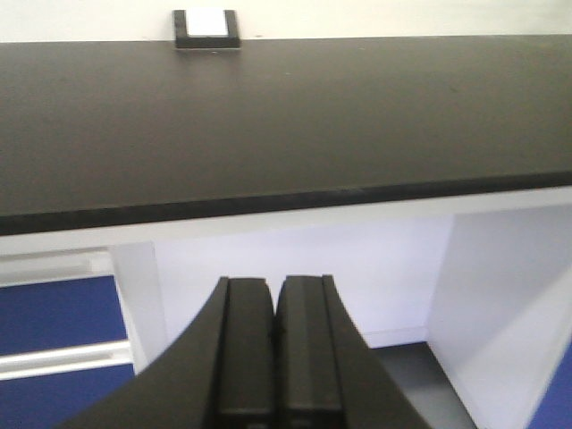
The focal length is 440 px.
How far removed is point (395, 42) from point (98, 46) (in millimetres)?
691

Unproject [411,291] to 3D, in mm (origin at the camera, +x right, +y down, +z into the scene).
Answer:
(350, 245, 1136)

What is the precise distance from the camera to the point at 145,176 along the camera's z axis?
48.6cm

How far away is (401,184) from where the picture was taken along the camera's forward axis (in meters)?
0.488

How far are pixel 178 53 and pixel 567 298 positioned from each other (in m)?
0.859

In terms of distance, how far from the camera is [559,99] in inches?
29.35

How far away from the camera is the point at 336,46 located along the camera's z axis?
3.397ft

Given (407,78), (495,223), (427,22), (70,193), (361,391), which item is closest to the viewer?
(361,391)

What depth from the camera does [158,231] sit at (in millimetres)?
464

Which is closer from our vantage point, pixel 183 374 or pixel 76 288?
pixel 183 374

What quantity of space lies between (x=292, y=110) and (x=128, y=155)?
0.853ft

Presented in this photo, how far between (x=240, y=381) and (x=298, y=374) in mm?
11

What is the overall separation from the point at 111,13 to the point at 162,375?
3.544 ft

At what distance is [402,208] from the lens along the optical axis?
1.675 feet

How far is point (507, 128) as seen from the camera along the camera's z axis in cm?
63.3

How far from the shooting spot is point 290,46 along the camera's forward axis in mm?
1024

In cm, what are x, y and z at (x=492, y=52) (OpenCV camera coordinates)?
(49.9, -33.1, 102.4)

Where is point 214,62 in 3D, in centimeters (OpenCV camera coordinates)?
(-12.1, -27.2, 89.9)

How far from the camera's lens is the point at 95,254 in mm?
490

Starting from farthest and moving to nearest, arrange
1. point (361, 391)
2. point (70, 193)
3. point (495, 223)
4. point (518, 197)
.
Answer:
point (495, 223) > point (518, 197) > point (70, 193) > point (361, 391)

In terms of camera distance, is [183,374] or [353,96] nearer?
[183,374]

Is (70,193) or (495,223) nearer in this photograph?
(70,193)

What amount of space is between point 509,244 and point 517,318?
0.142 metres
